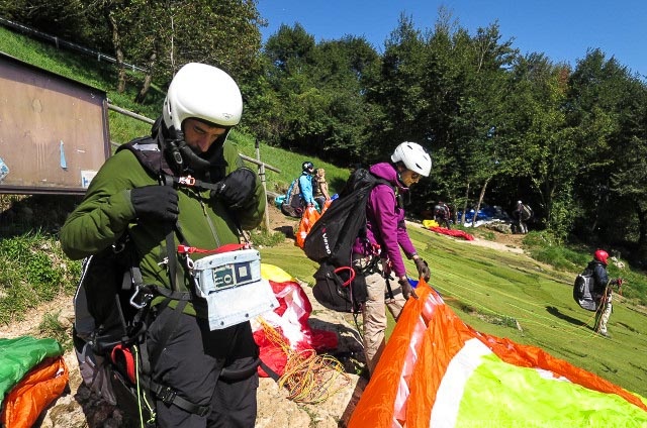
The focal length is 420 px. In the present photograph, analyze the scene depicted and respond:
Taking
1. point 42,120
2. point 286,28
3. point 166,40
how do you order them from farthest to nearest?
point 286,28
point 166,40
point 42,120

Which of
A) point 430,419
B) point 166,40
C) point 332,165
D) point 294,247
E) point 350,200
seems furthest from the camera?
point 332,165

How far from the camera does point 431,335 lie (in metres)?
2.75

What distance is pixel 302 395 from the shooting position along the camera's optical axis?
10.3 feet

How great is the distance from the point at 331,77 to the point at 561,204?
28968 mm

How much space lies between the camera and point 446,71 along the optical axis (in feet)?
64.8

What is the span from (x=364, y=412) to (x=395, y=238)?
50.1 inches

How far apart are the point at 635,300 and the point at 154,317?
1340cm

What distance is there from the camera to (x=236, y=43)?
43.7 feet

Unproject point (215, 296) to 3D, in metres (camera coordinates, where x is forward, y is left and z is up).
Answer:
(1.71, 0.44, -0.34)

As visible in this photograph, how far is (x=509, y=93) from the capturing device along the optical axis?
24.7m

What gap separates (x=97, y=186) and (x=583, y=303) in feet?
26.6

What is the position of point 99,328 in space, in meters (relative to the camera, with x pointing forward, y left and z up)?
(1.95, 1.04, -0.54)

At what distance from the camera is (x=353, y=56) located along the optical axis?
51.4 meters

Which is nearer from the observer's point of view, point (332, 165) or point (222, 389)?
point (222, 389)

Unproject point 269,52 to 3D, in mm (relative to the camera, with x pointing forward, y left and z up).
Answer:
(47375, 6115, 18232)

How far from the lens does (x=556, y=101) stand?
21656 mm

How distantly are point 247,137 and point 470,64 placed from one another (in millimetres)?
11580

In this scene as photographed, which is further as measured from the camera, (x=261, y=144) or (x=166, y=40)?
(x=261, y=144)

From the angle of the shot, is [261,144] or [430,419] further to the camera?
[261,144]

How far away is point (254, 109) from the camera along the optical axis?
2830cm

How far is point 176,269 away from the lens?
5.62 feet

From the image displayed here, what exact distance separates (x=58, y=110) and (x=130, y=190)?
3306 millimetres
